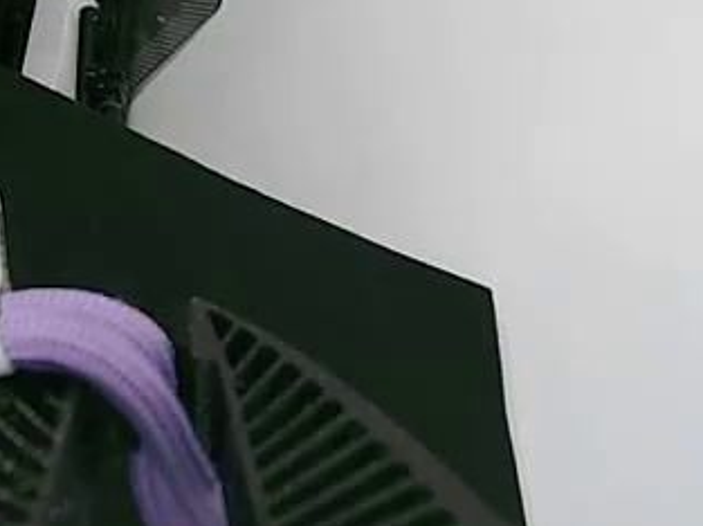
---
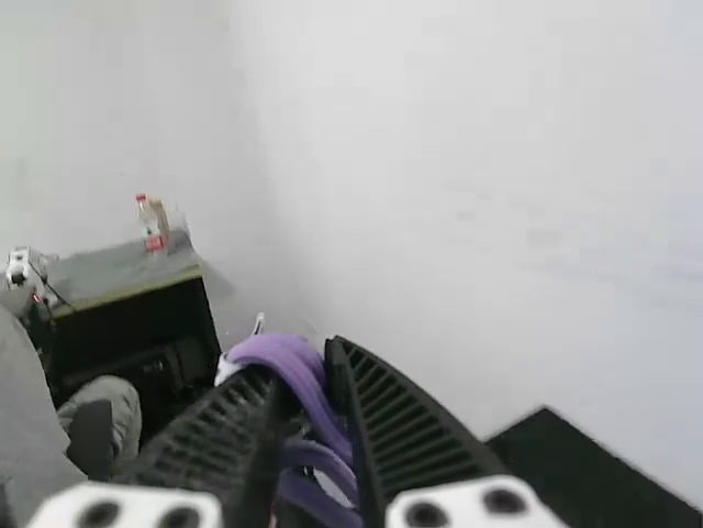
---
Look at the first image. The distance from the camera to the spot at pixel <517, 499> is 56.0 centimetres.
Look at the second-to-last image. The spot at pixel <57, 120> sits 50.1 centimetres from the camera.
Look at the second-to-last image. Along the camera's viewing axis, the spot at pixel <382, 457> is 10.0 centimetres out.
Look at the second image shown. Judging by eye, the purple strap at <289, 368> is 11.3 centimetres from the camera.
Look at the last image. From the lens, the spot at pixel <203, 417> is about 9.7 centimetres away.
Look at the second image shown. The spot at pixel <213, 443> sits 8.9 centimetres from the camera.
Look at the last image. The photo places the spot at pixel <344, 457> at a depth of 11.6 centimetres.
